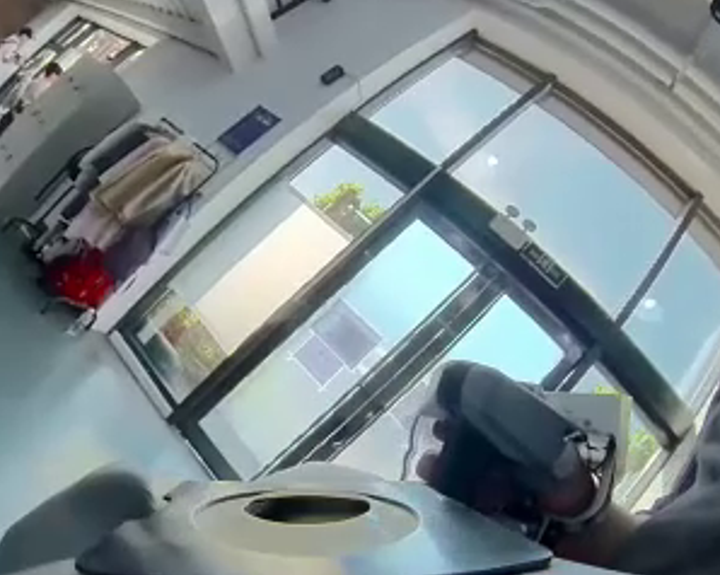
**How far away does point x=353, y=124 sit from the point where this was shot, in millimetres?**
Point x=353, y=124 sits 3012 millimetres from the camera.

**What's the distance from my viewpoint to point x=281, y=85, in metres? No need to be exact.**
The distance from the camera to point x=281, y=85 is 2.89 metres.

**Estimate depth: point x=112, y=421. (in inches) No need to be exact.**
From the lens, point x=112, y=421 is about 64 inches away.

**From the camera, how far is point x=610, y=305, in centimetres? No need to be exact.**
The camera sees point x=610, y=305 at a depth of 242 centimetres.

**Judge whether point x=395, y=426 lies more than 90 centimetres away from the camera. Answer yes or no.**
yes

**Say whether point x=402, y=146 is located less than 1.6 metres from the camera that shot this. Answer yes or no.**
no

